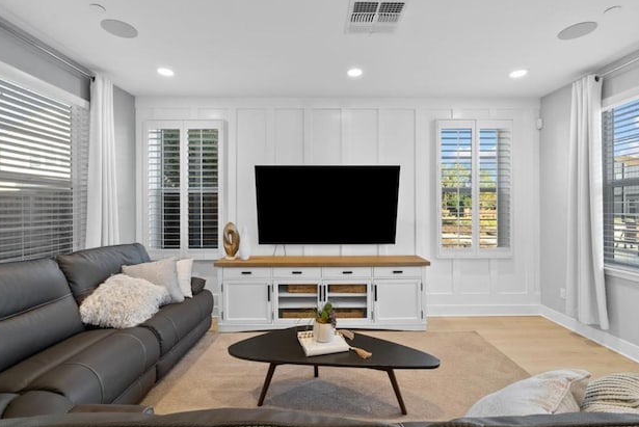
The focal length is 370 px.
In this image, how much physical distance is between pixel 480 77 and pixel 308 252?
2716 mm

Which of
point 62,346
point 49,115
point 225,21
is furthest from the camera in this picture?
point 49,115

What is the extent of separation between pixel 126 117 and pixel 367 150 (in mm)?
2866

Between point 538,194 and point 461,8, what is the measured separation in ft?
9.52

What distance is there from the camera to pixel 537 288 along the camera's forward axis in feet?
14.9

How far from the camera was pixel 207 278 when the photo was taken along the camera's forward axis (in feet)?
14.9

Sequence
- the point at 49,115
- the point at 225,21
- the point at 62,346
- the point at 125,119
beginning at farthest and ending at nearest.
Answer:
the point at 125,119, the point at 49,115, the point at 225,21, the point at 62,346

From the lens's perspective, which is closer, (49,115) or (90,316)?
(90,316)

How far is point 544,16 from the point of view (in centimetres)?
259

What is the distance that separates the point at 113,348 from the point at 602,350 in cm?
405

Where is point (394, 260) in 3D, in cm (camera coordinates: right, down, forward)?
(83, 52, 410)

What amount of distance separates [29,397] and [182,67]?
2.93 meters

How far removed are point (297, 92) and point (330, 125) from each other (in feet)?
1.80

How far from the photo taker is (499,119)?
4.48 m

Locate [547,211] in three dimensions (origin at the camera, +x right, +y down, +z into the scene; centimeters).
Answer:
(271, -3, 438)

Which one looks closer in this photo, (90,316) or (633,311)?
(90,316)

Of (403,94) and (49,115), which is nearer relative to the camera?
(49,115)

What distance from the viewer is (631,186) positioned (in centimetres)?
329

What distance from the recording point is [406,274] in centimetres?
403

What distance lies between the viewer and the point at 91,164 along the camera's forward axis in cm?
360

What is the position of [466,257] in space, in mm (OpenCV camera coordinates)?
(1785, 531, 4487)

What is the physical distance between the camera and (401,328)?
4.03 m

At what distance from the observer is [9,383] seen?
1736 millimetres
